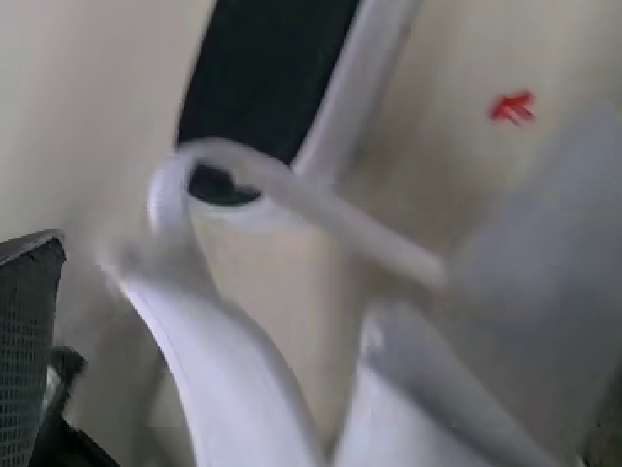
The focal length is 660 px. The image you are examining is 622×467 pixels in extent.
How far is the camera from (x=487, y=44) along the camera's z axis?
19.4 cm

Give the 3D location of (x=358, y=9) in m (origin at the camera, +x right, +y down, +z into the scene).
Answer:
(0.014, -0.068, 0.198)

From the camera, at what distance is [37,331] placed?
0.289ft

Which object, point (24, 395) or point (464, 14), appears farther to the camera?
point (464, 14)

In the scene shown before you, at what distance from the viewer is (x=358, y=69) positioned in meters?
0.201

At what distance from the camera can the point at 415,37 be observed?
20.9 cm

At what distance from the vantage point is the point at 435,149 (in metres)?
0.198

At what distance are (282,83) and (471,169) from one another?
6.5 cm

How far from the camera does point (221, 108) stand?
0.750 feet

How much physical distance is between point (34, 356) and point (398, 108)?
151 mm

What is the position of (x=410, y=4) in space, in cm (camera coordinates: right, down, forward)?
(3.1, -7.2, 20.5)

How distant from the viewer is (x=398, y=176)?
205 mm

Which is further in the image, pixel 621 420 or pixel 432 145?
pixel 432 145

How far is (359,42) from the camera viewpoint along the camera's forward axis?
19.8 cm

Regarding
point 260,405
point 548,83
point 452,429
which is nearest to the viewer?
point 452,429

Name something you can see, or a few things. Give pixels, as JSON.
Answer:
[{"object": "straps", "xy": [540, 236]}]

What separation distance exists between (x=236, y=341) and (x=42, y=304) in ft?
0.103

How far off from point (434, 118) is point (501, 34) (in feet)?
0.100
